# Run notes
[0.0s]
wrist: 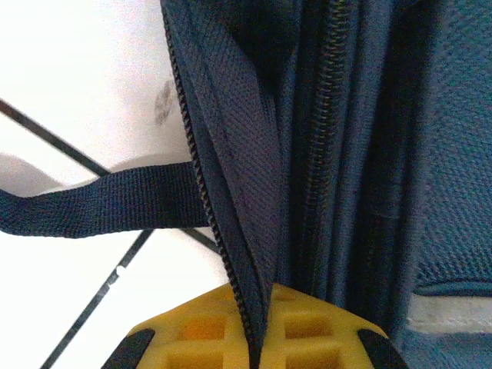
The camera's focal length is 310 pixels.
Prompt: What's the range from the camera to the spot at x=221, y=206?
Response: 2.7 inches.

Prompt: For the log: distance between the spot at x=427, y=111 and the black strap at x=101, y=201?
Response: 4.8 inches.

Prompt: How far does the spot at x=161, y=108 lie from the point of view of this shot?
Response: 4.6 inches.

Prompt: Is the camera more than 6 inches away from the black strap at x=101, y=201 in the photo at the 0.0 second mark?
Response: No.

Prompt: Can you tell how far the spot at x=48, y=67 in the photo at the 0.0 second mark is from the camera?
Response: 4.1 inches.

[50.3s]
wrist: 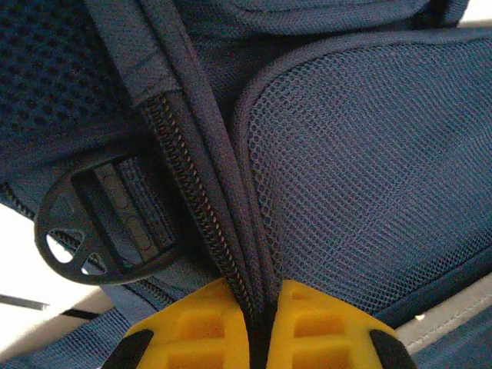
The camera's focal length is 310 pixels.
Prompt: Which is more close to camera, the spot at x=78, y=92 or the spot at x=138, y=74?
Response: The spot at x=138, y=74.

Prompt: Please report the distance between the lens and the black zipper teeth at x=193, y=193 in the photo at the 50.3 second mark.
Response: 3.0 inches.

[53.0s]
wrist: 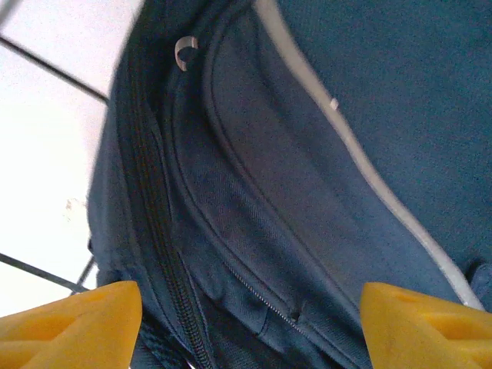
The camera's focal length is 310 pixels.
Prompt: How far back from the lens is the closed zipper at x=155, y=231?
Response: 4.8 inches.

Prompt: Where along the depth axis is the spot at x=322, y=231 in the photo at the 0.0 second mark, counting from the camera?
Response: 4.0 inches.

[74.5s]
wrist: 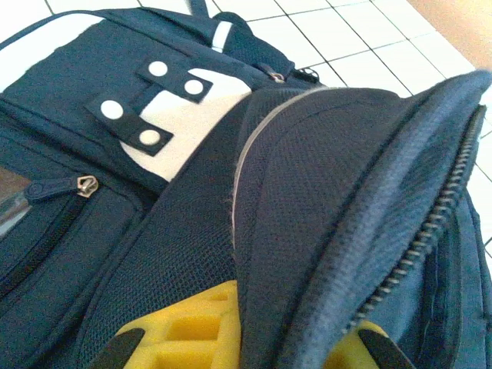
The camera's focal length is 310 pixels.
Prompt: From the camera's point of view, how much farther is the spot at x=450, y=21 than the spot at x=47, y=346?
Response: 16.4 inches.

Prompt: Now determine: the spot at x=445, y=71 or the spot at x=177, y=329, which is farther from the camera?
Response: The spot at x=445, y=71.

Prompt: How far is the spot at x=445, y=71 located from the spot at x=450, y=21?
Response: 6.1 inches.

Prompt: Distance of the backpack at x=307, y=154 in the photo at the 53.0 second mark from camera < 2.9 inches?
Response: No.

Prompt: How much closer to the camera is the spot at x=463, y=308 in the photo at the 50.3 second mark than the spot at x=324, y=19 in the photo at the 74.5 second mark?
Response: 12.2 inches.

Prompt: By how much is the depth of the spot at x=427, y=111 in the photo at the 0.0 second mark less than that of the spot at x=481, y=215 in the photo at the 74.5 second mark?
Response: 10.4 inches.

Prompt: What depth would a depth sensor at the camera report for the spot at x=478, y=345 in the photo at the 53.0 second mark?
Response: 2.4 inches.

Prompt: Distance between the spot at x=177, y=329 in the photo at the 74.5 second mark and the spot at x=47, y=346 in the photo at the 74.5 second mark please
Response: 5.2 inches.

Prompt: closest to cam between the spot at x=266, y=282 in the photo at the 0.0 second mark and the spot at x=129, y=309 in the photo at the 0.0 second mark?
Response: The spot at x=266, y=282 in the photo at the 0.0 second mark.

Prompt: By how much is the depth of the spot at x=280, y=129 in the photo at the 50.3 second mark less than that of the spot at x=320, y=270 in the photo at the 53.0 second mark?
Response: 2.3 inches.

